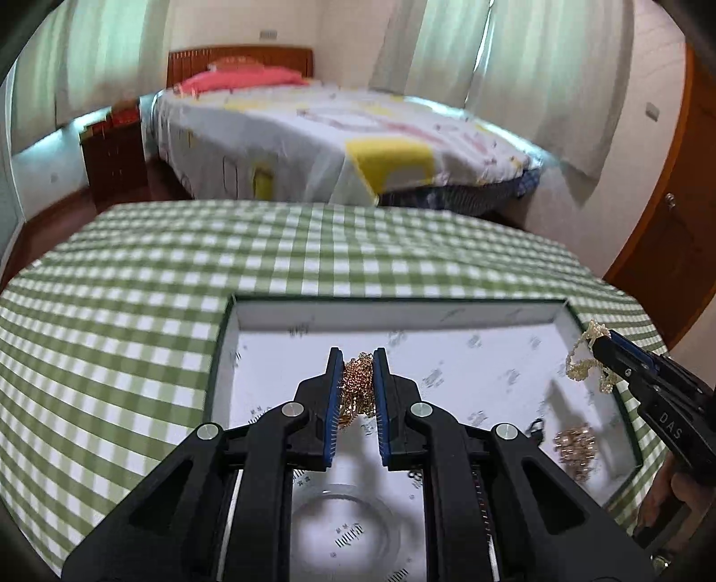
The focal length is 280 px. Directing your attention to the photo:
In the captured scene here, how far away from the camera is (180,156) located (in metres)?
0.933

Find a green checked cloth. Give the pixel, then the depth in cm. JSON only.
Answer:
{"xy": [134, 291], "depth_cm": 20.1}

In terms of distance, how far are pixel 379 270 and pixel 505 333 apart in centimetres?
14.1

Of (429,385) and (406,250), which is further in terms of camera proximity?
(406,250)

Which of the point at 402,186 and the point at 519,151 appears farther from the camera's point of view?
the point at 519,151

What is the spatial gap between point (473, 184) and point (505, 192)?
46.9cm

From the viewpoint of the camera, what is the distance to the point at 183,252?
24.8 centimetres

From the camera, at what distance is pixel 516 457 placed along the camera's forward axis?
5.0 centimetres

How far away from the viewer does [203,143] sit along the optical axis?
2.267 ft

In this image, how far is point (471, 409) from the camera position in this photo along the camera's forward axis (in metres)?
0.179

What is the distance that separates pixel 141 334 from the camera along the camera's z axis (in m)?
0.173

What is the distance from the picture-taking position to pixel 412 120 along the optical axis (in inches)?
30.96

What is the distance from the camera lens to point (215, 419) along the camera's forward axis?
0.126m

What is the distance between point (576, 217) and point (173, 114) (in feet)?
7.318

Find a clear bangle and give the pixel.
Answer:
(345, 524)

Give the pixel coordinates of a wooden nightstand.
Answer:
(117,157)

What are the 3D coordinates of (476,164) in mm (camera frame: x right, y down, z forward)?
(338, -353, 679)

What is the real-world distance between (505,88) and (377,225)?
4.911 feet

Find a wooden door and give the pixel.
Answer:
(671, 215)

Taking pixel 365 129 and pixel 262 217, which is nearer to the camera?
pixel 262 217

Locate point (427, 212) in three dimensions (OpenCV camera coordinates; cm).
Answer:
(11.2, -12.3, 42.4)

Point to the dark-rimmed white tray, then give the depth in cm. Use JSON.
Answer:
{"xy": [398, 309], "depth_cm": 20.9}

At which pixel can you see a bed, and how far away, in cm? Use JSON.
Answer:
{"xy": [336, 143], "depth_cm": 37.7}
